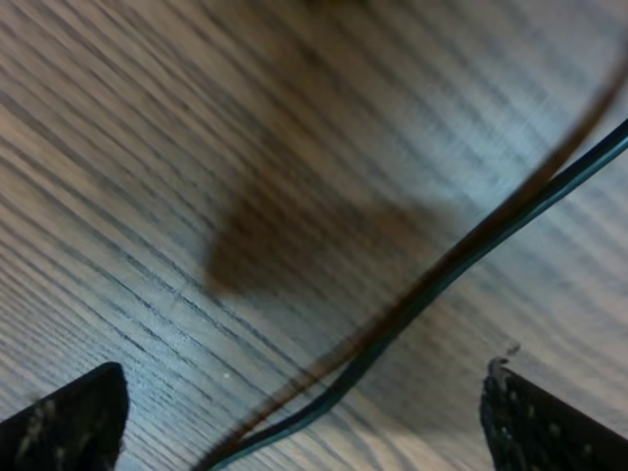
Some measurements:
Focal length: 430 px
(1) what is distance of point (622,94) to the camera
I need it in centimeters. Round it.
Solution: 10 cm.
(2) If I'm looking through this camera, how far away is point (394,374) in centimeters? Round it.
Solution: 12 cm.
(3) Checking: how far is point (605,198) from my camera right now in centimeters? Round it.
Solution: 11 cm.
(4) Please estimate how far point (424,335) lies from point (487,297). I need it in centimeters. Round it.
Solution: 2 cm.
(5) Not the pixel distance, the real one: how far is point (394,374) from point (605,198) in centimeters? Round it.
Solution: 7 cm.
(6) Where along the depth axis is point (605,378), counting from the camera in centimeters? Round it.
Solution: 12 cm.
